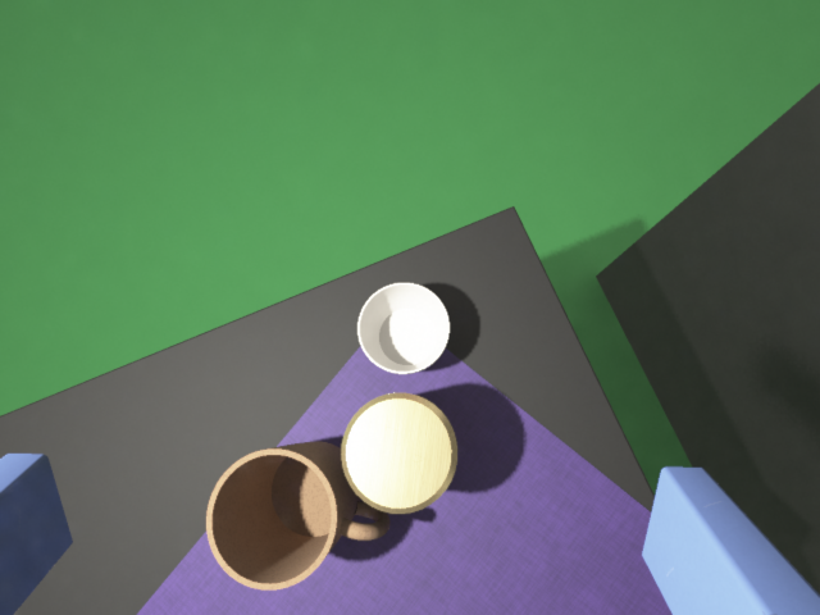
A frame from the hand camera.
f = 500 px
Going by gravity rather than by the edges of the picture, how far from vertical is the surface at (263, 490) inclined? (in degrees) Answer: about 2°
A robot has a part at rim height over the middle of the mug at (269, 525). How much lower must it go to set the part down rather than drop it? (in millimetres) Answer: about 106 mm
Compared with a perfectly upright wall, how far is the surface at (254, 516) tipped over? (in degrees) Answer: about 1°
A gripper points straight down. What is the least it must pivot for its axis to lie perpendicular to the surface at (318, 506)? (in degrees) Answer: about 0°
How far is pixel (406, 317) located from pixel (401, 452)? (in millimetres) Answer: about 148 mm
